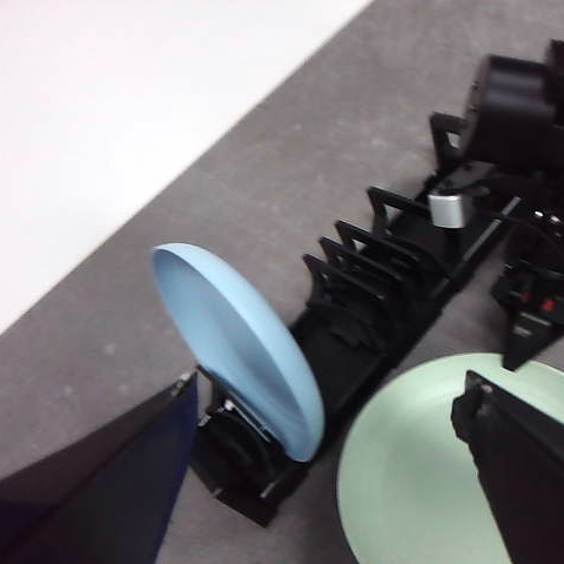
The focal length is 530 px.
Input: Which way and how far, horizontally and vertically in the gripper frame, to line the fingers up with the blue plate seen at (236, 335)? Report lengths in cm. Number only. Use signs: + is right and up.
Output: [-8.2, -13.3]
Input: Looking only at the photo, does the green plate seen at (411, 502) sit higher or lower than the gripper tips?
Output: lower
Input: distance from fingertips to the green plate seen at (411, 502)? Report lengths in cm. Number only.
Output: 30.6
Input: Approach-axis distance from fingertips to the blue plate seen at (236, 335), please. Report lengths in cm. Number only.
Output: 30.2
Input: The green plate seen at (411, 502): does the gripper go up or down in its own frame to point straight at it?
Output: down
